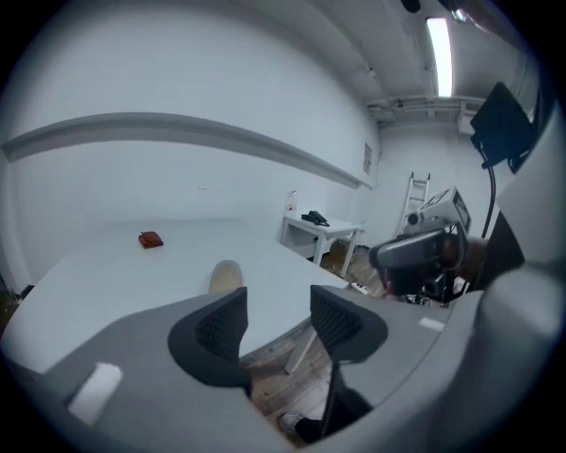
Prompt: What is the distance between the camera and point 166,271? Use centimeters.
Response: Point 166,271 is at a depth of 32.4 centimeters.

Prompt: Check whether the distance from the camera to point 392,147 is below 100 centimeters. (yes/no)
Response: No.

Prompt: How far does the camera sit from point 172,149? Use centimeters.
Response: The z-distance from the camera to point 172,149 is 71.7 centimeters.

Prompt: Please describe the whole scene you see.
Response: You are looking through a wide-angle camera at a plain room with white walls, with your dark gripper fingers open over a large white table. A small reddish-brown item and a rounded beige object rest on the table. Further back are a smaller white table with a dark item on it, a ladder, other equipment on the right and a bright ceiling light.

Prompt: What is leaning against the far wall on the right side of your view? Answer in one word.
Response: Ladder

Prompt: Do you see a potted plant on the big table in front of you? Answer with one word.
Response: No

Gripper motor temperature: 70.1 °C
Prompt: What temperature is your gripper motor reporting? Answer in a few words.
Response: 70.1 °C

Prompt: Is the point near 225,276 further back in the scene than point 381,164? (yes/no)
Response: No.

